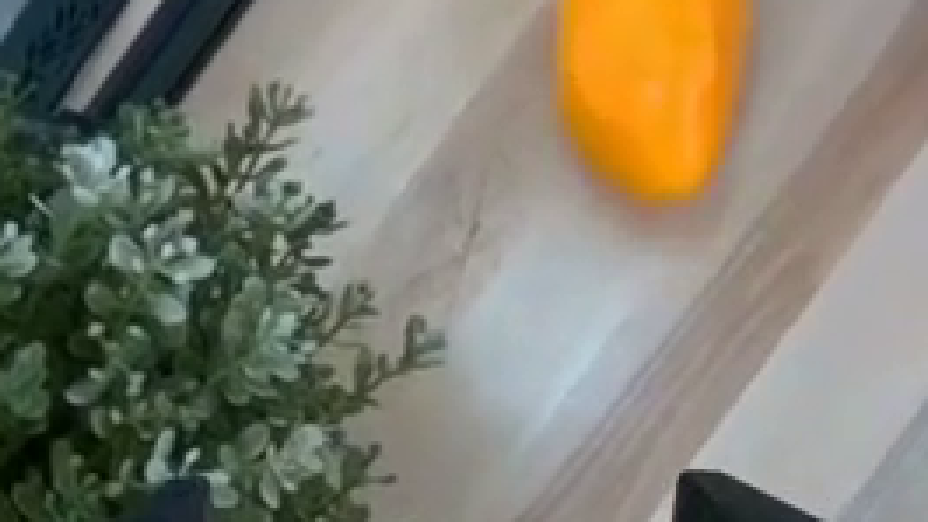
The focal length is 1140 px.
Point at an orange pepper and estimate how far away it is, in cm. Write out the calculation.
Position in the image: (656, 1)
Endpoints: (563, 18), (747, 39)
Span in the image = √((747 − 563)² + (39 − 18)²) = 185 px
Real span ≈ 5.6 cm
Depth = focal length × real span / span in the image = 1140 × 5.6 / 185 = 34.5 cm
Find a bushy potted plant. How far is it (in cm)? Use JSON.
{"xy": [19, 324], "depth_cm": 22.0}
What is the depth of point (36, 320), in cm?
22.2
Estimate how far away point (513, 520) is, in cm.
37.1
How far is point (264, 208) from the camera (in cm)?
25.8
